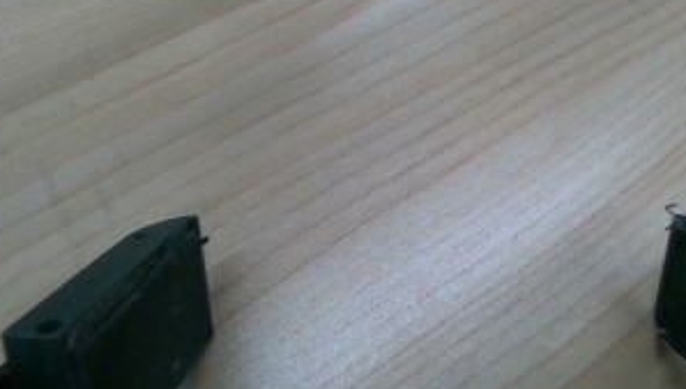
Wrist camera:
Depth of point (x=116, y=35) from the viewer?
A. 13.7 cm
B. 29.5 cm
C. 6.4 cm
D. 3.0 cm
A.
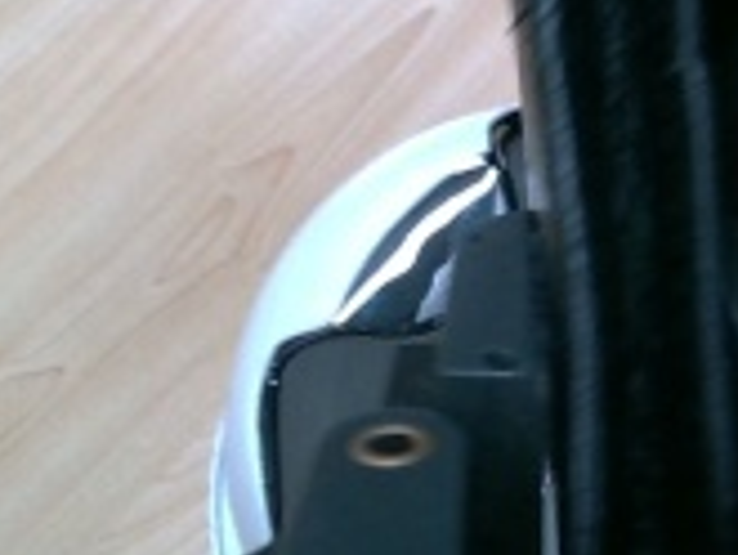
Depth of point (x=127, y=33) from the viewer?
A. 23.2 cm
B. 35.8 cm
B.
